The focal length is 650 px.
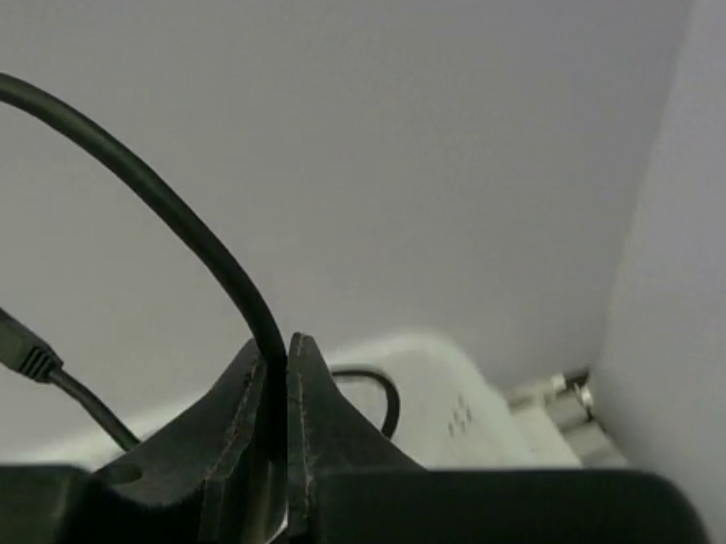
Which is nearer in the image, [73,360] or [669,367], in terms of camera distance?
[73,360]

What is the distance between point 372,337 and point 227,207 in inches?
5.77

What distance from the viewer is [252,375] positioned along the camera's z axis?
11.5 centimetres

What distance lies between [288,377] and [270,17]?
0.620ft

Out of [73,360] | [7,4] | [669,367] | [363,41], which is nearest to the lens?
[7,4]

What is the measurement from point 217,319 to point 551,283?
0.720ft

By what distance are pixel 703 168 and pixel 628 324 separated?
0.487 ft

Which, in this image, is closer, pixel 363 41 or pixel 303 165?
pixel 363 41

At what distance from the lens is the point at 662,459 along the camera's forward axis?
48.8 centimetres

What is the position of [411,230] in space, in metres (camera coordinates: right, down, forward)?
(0.026, -0.023, 0.365)

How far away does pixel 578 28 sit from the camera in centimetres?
31.4

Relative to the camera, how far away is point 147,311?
13.30 inches

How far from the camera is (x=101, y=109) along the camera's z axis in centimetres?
25.9

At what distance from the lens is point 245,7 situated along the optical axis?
0.253 m

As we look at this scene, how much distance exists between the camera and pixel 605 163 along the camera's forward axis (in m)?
0.380

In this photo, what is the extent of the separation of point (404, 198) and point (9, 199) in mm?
192

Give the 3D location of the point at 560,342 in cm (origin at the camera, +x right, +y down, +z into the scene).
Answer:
(14.4, 5.2, 49.0)

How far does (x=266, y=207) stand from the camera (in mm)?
321

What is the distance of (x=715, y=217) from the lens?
0.367 metres

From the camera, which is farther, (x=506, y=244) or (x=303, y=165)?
(x=506, y=244)

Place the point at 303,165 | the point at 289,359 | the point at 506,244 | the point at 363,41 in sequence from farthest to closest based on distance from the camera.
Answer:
the point at 506,244 > the point at 303,165 > the point at 363,41 > the point at 289,359

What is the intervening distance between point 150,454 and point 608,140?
34.4cm

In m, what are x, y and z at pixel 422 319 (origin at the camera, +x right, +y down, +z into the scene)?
(0.038, 0.031, 0.422)
